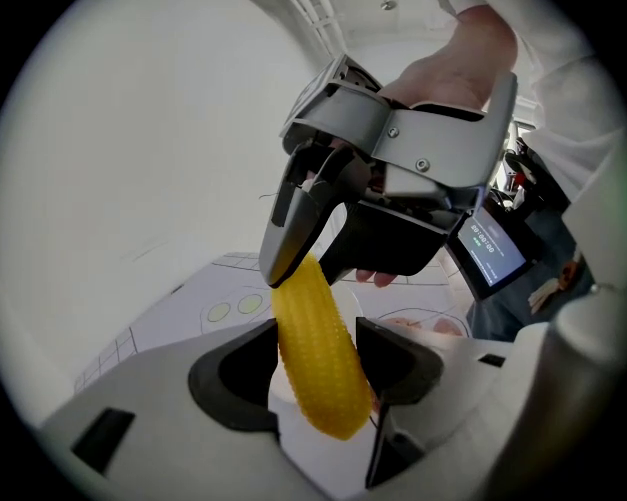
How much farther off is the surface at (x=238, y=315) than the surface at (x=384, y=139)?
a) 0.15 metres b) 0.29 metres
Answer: a
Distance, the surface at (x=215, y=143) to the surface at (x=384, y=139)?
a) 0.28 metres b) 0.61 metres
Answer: b
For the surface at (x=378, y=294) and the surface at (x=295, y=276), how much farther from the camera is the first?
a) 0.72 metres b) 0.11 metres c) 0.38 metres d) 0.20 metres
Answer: b
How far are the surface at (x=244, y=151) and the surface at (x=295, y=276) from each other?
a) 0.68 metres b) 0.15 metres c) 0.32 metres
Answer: a
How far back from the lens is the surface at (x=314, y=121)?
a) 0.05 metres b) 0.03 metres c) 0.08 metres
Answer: c
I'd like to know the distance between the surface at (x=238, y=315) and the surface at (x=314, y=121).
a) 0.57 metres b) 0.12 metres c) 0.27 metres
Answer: c
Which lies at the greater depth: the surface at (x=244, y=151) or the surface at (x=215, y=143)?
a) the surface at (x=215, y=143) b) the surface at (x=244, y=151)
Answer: b
